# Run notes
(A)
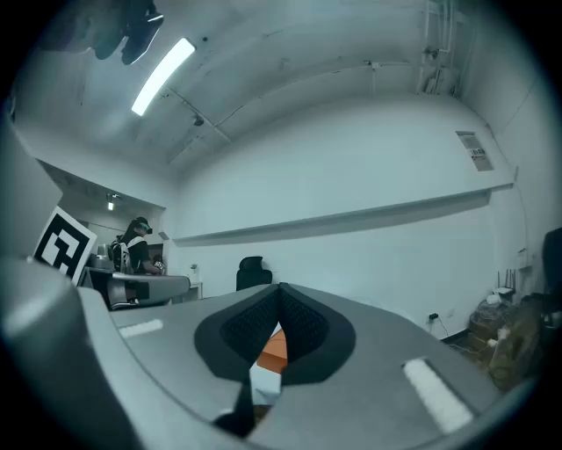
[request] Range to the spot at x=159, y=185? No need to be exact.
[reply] around 2.2 metres
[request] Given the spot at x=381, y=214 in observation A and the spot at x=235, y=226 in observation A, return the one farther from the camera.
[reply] the spot at x=235, y=226 in observation A
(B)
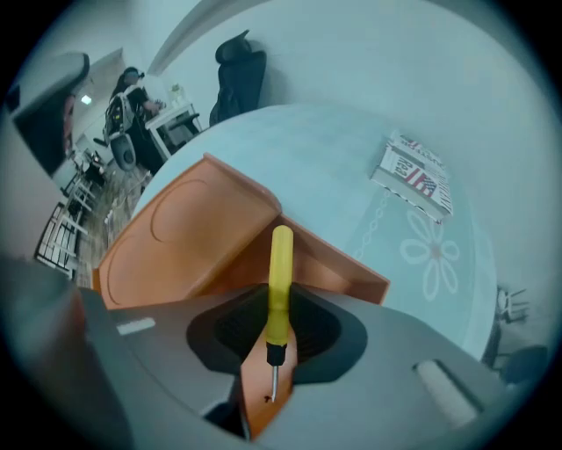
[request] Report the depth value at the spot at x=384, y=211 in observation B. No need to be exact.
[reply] around 0.2 metres
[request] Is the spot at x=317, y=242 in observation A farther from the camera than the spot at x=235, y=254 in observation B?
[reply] yes
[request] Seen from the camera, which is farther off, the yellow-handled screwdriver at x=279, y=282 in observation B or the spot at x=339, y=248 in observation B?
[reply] the spot at x=339, y=248 in observation B
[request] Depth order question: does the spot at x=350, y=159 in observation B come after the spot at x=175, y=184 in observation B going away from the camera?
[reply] yes
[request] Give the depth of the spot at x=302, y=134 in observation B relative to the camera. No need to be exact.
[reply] around 0.3 metres
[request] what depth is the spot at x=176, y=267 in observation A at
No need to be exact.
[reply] around 2.3 metres
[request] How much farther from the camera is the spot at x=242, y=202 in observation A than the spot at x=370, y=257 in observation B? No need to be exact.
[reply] 1.5 metres
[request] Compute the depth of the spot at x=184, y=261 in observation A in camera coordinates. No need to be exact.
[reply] around 2.2 metres
